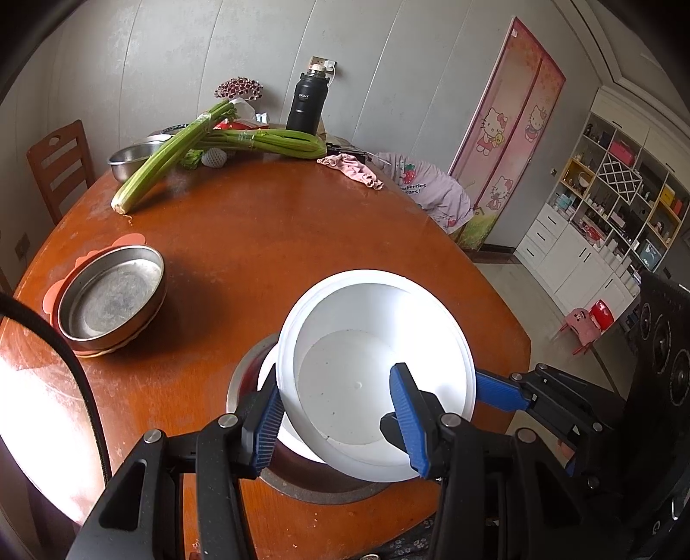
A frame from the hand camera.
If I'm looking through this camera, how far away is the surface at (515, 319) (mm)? Roughly 405 mm.
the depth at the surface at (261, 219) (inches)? Maybe 16.0 in.
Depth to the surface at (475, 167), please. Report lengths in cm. 157.0 cm, roughly.
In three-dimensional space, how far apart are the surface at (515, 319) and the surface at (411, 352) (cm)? Approximately 36.1 cm.
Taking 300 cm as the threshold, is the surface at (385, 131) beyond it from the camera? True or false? false
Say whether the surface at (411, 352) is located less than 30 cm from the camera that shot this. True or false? true
